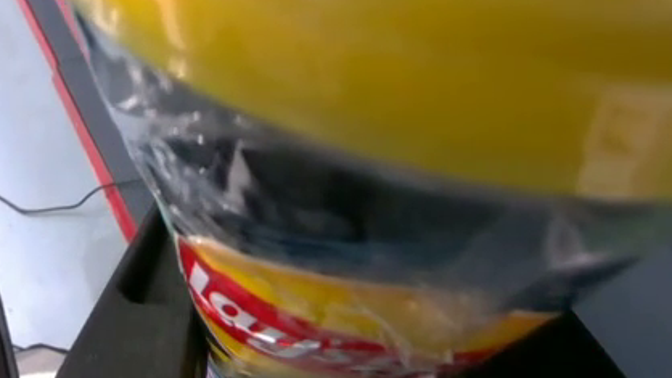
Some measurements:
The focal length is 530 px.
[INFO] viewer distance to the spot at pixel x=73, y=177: 1242 mm
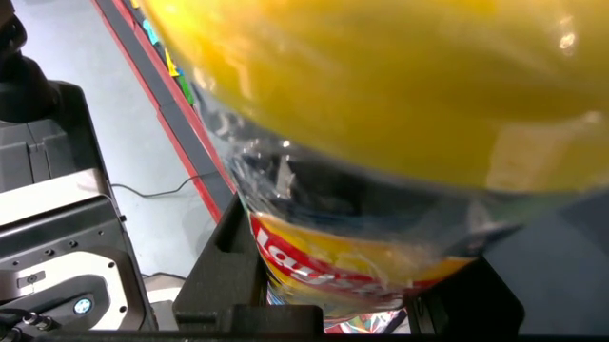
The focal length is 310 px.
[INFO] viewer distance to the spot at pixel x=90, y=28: 1753 mm
